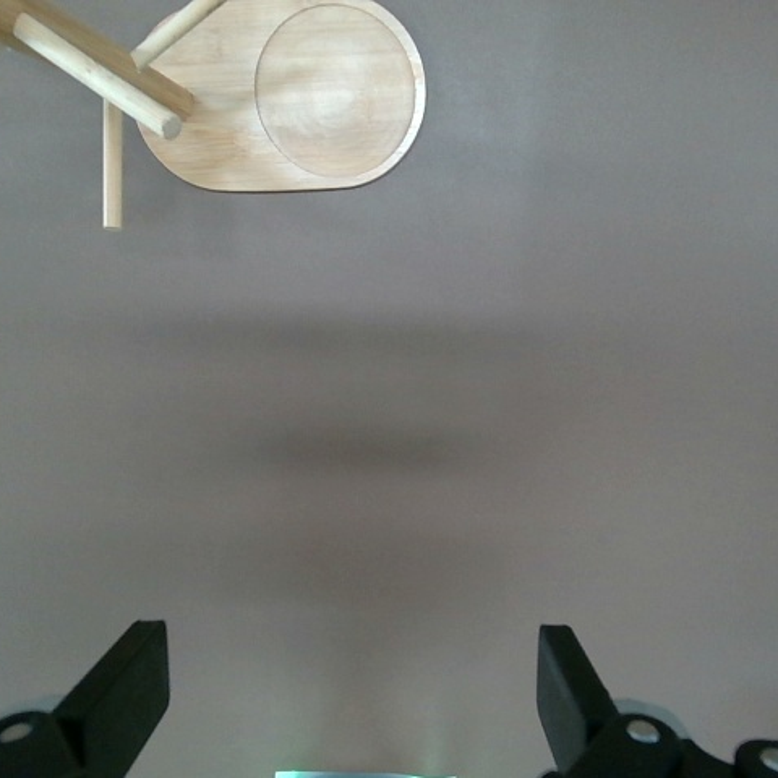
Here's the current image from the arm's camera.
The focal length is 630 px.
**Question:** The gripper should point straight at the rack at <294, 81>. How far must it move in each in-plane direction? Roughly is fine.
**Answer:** 3 inches to the left, then 11 inches up.

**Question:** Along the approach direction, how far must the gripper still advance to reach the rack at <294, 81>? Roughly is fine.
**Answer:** About 13 inches.

